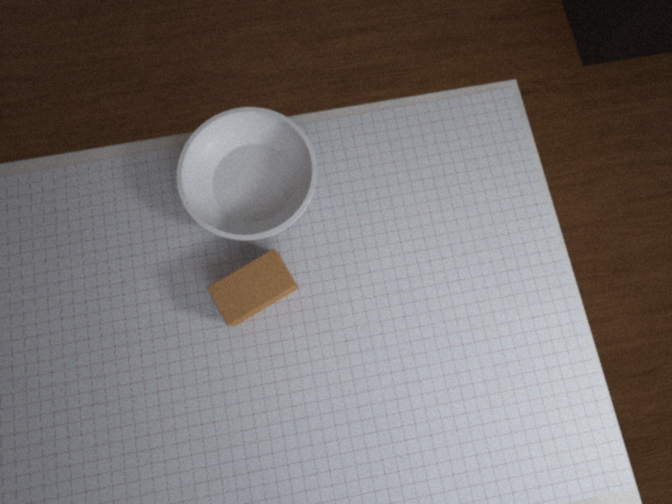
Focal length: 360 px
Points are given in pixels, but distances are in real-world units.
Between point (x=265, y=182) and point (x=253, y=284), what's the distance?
12 cm.
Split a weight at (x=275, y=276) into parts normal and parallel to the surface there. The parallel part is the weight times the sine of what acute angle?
0°.
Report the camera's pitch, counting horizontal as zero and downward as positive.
80°.
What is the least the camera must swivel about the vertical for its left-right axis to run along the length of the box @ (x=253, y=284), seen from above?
31°.
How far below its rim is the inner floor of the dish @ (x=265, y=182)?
3 cm.
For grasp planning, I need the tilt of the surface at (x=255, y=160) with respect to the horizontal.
0°.
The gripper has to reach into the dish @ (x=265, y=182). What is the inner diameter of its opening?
13 cm.
